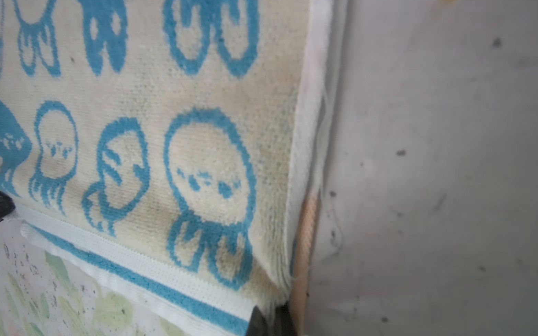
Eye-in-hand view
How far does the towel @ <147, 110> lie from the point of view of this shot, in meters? 0.104 meters
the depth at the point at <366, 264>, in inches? 2.9 inches
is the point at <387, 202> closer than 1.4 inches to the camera no
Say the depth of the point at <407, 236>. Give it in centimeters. 6.8 centimeters
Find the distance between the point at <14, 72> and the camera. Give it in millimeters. 156 millimeters
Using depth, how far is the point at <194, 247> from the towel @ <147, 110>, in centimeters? 6.0 centimeters
